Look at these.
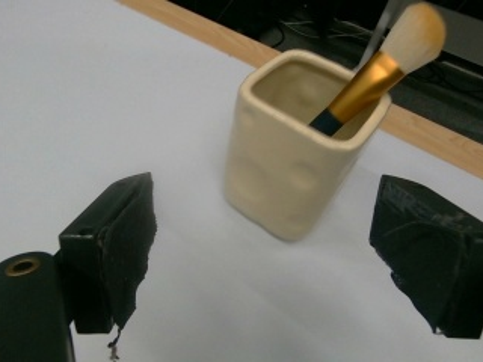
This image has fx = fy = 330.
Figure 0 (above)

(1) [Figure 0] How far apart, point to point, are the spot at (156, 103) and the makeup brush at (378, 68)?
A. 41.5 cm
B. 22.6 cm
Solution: B
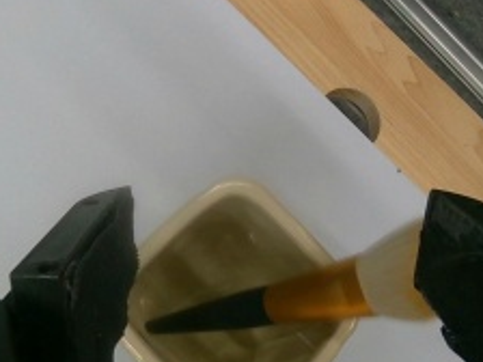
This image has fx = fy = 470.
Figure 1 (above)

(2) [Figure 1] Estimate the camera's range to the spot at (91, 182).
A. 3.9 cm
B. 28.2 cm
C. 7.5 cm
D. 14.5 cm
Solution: B
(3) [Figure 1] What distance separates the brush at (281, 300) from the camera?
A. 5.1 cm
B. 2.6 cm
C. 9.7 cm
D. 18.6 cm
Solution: D
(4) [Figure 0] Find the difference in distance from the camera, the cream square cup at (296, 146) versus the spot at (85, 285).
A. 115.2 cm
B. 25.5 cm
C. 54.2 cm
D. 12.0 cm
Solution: D
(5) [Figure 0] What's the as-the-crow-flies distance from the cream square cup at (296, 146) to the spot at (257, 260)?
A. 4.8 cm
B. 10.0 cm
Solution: B
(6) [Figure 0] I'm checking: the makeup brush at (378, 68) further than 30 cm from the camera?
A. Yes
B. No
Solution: B
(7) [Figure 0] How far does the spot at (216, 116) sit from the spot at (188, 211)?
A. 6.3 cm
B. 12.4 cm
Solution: B
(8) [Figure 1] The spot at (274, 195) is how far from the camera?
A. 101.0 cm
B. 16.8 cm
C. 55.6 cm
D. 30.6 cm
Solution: D
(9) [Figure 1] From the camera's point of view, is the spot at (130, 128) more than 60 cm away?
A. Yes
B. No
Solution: B
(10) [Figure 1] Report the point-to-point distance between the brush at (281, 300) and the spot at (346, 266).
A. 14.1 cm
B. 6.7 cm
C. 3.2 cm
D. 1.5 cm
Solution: C
